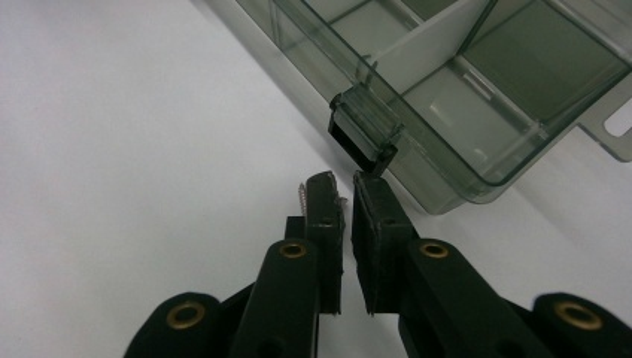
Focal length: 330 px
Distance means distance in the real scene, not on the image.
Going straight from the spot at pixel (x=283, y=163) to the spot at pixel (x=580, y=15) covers 158 millimeters.
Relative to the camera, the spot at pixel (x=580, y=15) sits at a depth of 153 millimeters.
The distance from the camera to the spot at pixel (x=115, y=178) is 122 millimeters.
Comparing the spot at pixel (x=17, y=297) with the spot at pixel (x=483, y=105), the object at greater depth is the spot at pixel (x=483, y=105).
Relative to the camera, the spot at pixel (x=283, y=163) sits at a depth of 126 millimeters.
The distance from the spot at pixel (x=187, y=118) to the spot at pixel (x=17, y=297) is 83 millimeters.
